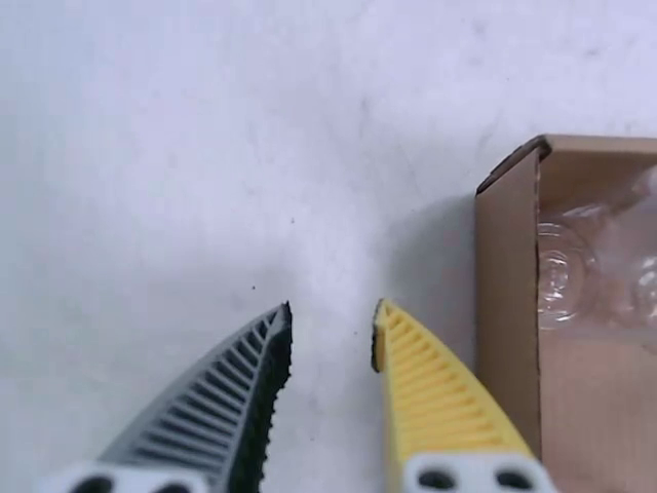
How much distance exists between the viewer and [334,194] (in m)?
0.158

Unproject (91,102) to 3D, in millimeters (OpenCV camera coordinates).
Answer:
(-76, -47, 157)

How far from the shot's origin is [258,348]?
0.381 ft

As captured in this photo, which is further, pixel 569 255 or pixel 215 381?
pixel 569 255

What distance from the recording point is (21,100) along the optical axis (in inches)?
6.11

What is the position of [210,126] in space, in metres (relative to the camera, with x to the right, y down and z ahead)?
(-0.037, -0.039, 0.158)

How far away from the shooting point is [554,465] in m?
0.149

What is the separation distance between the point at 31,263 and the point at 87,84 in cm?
6.2

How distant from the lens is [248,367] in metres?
0.106

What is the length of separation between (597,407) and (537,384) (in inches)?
2.51

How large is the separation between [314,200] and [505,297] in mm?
67

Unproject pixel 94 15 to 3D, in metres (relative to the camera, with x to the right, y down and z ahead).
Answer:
(-0.077, -0.077, 0.160)

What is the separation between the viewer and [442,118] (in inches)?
6.47

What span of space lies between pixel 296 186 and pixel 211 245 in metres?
0.034

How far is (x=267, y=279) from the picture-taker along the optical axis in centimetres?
15.3

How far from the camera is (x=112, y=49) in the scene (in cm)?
15.9

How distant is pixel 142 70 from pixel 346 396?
128 mm

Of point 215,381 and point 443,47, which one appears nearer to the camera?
point 215,381

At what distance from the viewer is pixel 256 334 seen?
119 mm

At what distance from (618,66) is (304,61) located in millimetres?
115

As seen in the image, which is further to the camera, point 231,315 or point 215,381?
point 231,315
